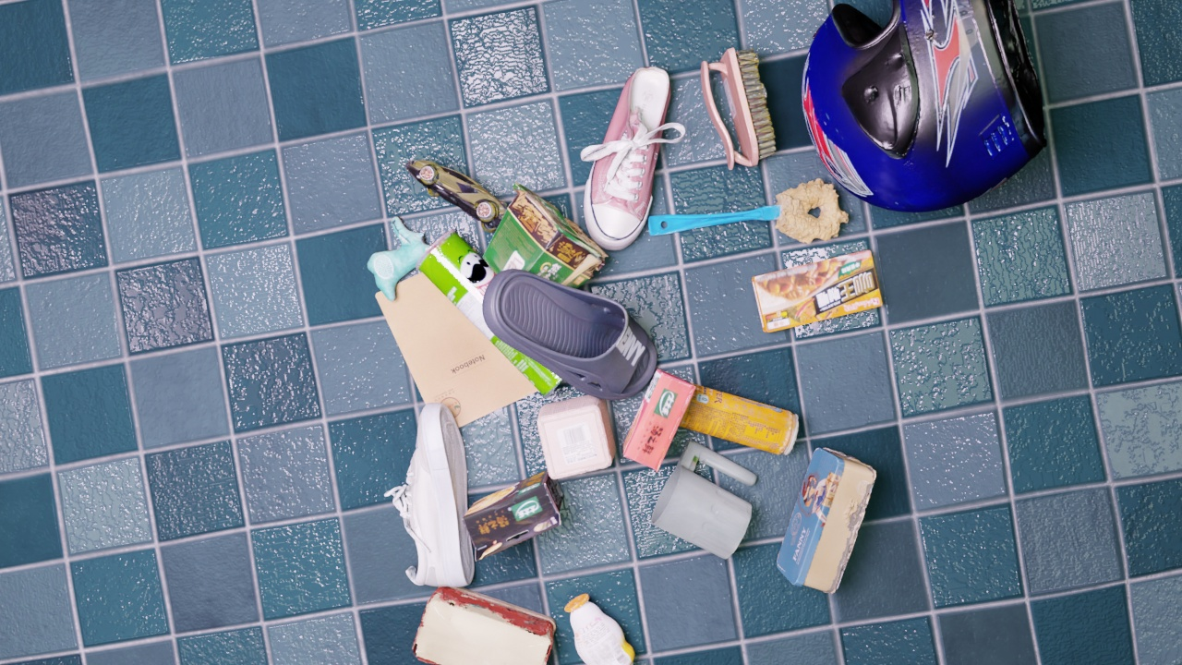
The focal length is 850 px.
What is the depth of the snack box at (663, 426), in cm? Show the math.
Edge pixels: (677, 377), (638, 462)
Real span parallel to the image plane ≈ 11.7 cm
Span in pixels = √((677 - 638)² + (462 - 377)²) = 94 px
Depth = focal length · real span / span in pixels = 850 · 11.7 / 94 = 105.8 cm
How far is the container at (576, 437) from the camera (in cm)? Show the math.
Edge pixels: (567, 399), (584, 474)
Real span parallel to the image plane ≈ 9.7 cm
Span in pixels = √((584 - 567)² + (474 - 399)²) = 77 px
Depth = focal length · real span / span in pixels = 850 · 9.7 / 77 = 107.1 cm
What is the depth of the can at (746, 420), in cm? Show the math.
Edge pixels: (688, 405), (796, 436)
Real span parallel to the image plane ≈ 14.4 cm
Span in pixels = √((796 - 688)² + (436 - 405)²) = 112 px
Depth = focal length · real span / span in pixels = 850 · 14.4 / 112 = 109.3 cm
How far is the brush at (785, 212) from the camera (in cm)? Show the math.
Edge pixels: (650, 235), (837, 193)
Real span parallel to the image plane ≈ 24.7 cm
Span in pixels = √((837 - 650)² + (235 - 193)²) = 192 px
Depth = focal length · real span / span in pixels = 850 · 24.7 / 192 = 109.3 cm
